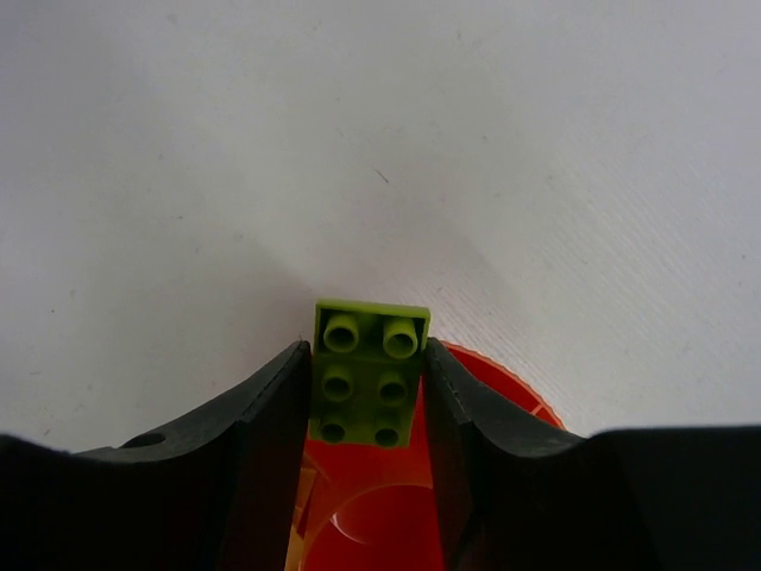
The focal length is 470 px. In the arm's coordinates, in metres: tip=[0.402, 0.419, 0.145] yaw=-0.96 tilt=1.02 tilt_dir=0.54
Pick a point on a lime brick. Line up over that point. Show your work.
Lime brick: at (369, 357)
Where the gripper would land: (366, 349)
Offset right in the picture ≈ 0.000 m
Offset up in the picture ≈ -0.002 m
Picture right, in the arm's axes = (cos(yaw), sin(yaw)) = (cos(-0.96), sin(-0.96)) = (0.574, -0.819)
Picture up, in the arm's axes = (-sin(yaw), cos(yaw)) = (0.819, 0.574)
Move = offset right × picture right + offset up × picture up = 0.000 × (0.574, -0.819) + (-0.002) × (0.819, 0.574) = (-0.002, -0.001) m
Target = tip + move = (0.402, 0.419) + (-0.002, -0.001) = (0.400, 0.418) m
Distance to move = √((-0.002)² + (-0.001)²) = 0.002 m
Lined up already (within 0.02 m)? 0.002 < 0.02, so yes
